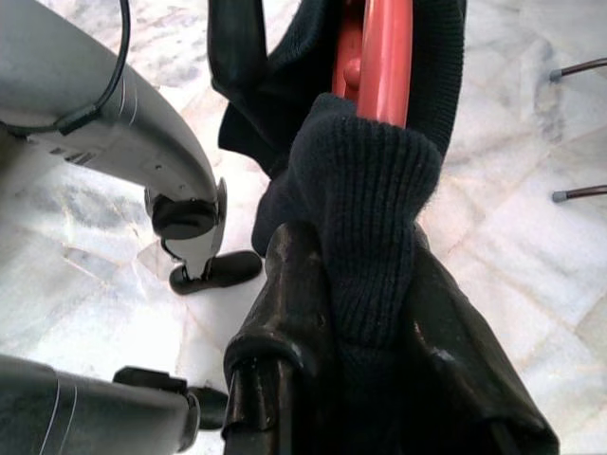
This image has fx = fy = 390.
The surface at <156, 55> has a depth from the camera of 41 inches.
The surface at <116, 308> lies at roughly 31 inches from the camera.
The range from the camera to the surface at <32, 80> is 9 inches.
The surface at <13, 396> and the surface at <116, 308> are 23 inches apart.
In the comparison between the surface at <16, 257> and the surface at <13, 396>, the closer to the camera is the surface at <13, 396>.
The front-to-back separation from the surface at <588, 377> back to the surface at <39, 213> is 5 inches.
